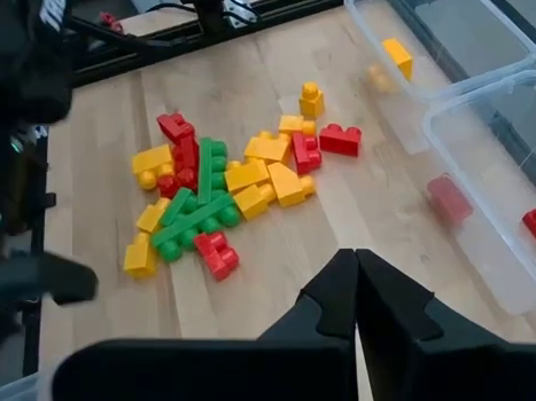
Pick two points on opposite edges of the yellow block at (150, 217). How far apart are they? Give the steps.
Real size ~ 4.8 cm
Opposite edges: (146, 231), (157, 201)
Size in the image = sqrt((157 - 146)**2 + (231 - 201)**2) = 32 px
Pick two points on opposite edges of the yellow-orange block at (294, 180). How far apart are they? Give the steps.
Real size ~ 5.3 cm
Opposite edges: (274, 187), (308, 176)
Size in the image = sqrt((308 - 274)**2 + (187 - 176)**2) = 36 px
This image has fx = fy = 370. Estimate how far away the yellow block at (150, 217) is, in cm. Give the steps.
Depth = focal length * real size / size in the image = 370 * 4.8 / 32 = 55.5 cm
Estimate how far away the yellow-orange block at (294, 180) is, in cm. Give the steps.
Depth = focal length * real size / size in the image = 370 * 5.3 / 36 = 54.5 cm
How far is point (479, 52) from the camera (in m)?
0.579
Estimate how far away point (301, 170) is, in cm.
58.0
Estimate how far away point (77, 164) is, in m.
0.636
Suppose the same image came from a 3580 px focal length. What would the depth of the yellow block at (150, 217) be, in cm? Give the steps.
Depth = focal length * real size / size in the image = 3580 * 4.8 / 32 = 537.0 cm
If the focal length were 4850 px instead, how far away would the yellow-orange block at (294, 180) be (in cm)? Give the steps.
Depth = focal length * real size / size in the image = 4850 * 5.3 / 36 = 714.0 cm
